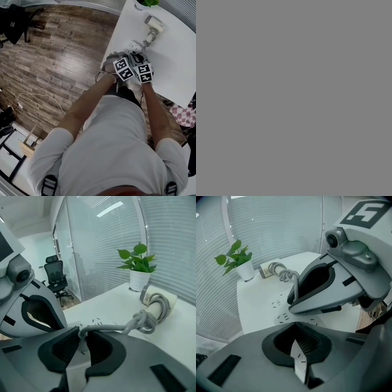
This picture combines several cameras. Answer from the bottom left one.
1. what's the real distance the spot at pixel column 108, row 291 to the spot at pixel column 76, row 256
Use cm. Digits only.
101.5
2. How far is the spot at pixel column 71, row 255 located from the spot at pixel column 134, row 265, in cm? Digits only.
126.6
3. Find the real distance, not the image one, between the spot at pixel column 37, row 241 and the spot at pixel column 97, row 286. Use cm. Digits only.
309.3
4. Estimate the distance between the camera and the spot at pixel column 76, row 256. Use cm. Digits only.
102.8
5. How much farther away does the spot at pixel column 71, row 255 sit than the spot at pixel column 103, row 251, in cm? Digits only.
53.4
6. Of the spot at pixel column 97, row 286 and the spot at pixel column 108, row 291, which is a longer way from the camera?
spot at pixel column 97, row 286
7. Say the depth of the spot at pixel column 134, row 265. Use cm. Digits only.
29.6
